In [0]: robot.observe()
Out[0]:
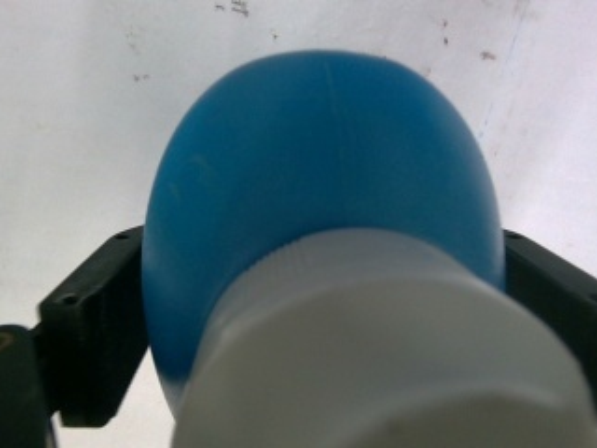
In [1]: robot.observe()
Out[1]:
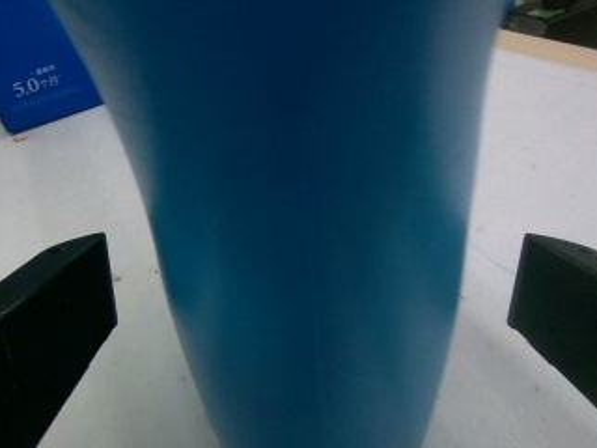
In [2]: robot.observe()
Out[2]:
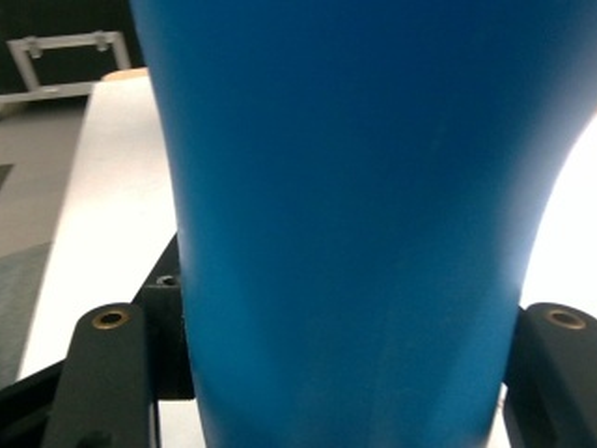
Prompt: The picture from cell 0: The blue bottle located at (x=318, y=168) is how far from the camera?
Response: Looks like 7.8 centimetres.

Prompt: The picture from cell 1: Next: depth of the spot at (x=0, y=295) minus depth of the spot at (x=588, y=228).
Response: Close to -12.0 centimetres.

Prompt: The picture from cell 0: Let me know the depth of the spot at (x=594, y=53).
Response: Somewhere near 21.1 centimetres.

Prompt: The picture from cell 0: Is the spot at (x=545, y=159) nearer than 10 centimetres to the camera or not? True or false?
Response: false

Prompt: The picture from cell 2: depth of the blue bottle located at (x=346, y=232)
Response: Roughly 4.7 centimetres from the viewpoint.

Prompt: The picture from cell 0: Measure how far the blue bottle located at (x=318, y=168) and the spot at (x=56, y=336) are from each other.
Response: Roughly 5.7 centimetres in a straight line.

